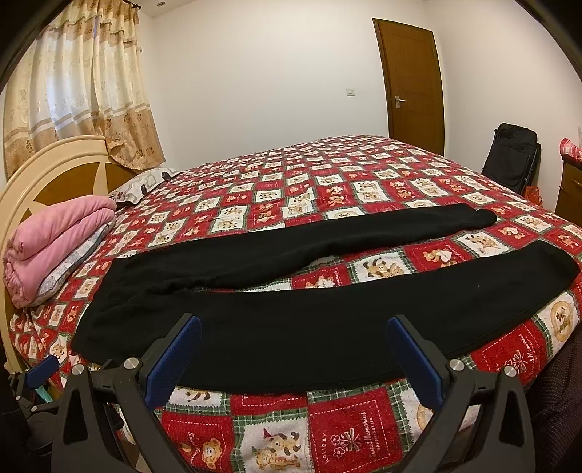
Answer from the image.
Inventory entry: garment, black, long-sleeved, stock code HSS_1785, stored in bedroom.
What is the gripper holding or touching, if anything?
The gripper's jaws are open and don't appear to be holding anything.

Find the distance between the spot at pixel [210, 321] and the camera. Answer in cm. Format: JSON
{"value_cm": 26.7}

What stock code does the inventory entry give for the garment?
The stock code given is HSS_1785.

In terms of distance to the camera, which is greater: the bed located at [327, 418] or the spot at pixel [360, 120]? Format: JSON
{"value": "spot at pixel [360, 120]"}

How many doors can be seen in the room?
One door can be seen.

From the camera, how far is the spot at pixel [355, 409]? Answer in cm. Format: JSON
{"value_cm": 16.8}

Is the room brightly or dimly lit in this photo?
The room is brightly lit.

